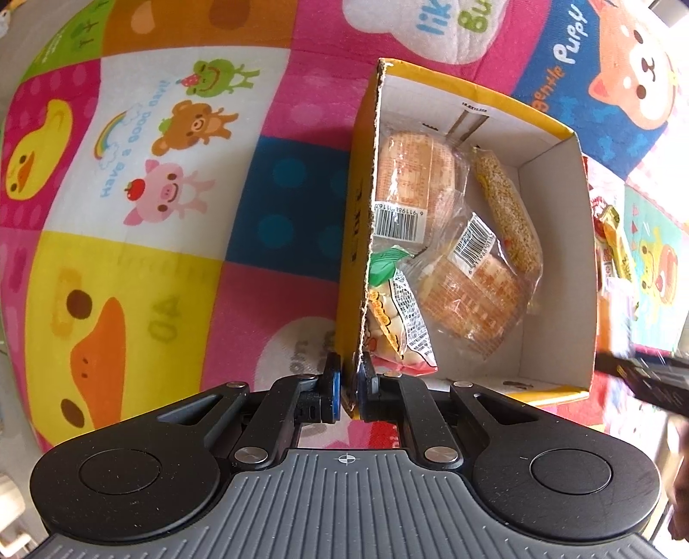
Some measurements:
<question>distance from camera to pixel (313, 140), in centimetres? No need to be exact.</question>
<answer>The camera is separated from pixel (313, 140) by 22 cm.</answer>
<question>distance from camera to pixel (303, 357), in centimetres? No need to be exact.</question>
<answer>The camera is separated from pixel (303, 357) by 20 cm.</answer>
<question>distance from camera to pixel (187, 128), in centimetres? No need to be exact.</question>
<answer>The camera is separated from pixel (187, 128) by 21 cm.</answer>
